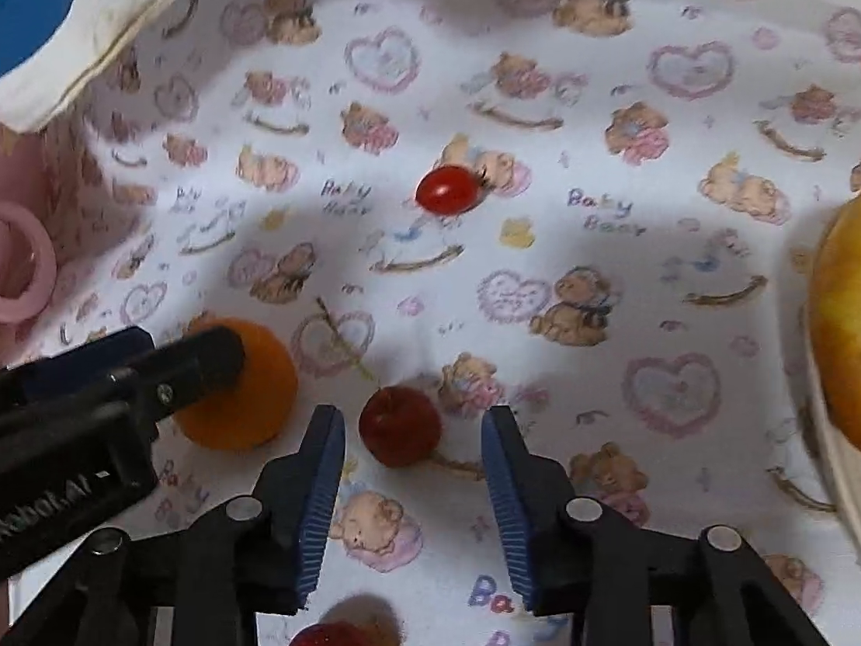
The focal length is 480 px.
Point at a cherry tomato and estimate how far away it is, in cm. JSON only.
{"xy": [448, 189], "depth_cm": 21.0}
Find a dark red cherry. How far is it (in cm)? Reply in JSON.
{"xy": [400, 425], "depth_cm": 14.1}
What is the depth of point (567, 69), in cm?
16.8
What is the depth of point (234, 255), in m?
0.243
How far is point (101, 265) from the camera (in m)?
0.298
